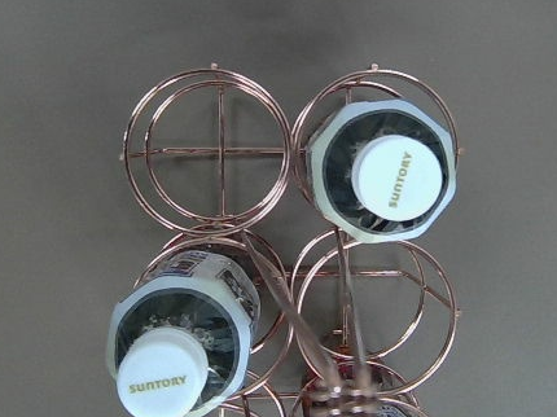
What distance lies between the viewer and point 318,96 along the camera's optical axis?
1.361ft

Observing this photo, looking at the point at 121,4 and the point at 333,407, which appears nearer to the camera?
the point at 333,407

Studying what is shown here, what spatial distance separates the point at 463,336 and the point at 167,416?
0.907ft

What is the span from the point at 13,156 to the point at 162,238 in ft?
0.39

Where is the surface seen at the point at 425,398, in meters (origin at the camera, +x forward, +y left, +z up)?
(0.443, -0.107, -0.138)

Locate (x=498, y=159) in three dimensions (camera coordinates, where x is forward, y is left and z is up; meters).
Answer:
(0.424, -0.156, 0.035)

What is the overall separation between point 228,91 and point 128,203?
10.6 cm

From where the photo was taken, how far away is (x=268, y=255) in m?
0.43

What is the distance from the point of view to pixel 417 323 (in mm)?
435

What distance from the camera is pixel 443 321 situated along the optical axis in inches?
17.21

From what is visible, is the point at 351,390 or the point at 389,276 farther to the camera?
the point at 389,276

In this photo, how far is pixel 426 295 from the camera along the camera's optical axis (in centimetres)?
43.5

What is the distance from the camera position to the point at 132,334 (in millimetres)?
248

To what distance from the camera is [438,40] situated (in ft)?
1.36

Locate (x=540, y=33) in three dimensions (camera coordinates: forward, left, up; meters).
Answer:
(0.415, -0.185, 0.124)

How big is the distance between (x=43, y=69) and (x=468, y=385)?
37.7 centimetres

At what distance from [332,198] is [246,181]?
0.594 feet

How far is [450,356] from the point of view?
0.44 m

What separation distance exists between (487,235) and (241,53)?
21.7 cm

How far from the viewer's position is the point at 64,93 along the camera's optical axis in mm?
420

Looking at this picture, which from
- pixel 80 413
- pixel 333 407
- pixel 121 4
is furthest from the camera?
pixel 80 413

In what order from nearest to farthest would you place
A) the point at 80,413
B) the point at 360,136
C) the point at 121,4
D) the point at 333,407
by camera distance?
the point at 360,136
the point at 333,407
the point at 121,4
the point at 80,413
